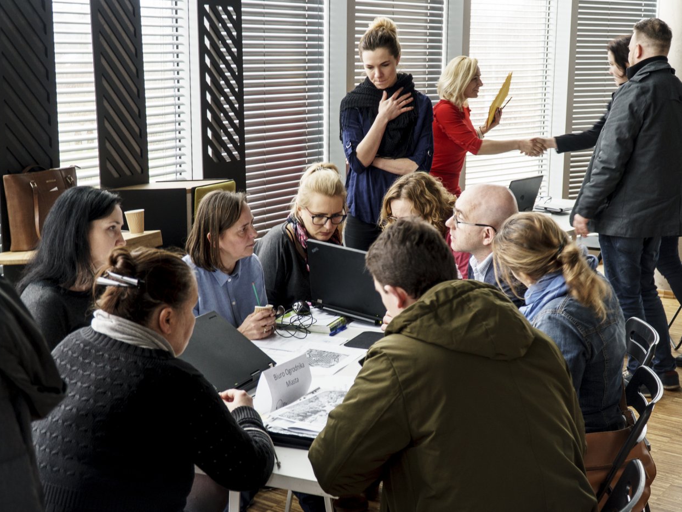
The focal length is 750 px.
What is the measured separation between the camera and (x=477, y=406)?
5.34 ft

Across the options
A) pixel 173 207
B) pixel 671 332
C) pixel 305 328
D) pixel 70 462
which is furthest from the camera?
pixel 671 332

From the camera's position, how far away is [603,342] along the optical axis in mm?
2202

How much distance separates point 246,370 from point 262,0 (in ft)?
11.2

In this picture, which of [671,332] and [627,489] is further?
[671,332]

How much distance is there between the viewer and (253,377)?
8.24 ft

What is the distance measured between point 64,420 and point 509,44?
6.45 metres

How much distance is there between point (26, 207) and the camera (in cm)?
346

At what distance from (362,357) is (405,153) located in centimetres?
188

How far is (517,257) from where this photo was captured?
2.33 meters

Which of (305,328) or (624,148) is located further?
(624,148)

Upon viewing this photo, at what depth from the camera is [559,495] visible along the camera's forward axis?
1655 millimetres

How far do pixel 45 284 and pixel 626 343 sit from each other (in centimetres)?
218

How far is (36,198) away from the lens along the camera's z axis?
3.48m

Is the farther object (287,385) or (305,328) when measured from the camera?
(305,328)

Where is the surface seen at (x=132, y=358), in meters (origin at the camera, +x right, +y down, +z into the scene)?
(-0.47, 0.23, 1.68)

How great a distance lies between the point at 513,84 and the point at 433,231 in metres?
5.92

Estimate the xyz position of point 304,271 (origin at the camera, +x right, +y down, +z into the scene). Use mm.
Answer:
(-172, 72, 3566)

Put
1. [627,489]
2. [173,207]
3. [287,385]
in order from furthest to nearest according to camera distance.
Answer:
[173,207], [287,385], [627,489]

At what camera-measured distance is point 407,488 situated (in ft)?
5.58

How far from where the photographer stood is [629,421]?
2.44 m

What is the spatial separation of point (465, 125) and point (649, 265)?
1.41 m

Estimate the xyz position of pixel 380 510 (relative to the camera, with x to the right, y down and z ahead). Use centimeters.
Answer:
(10, 63, 187)
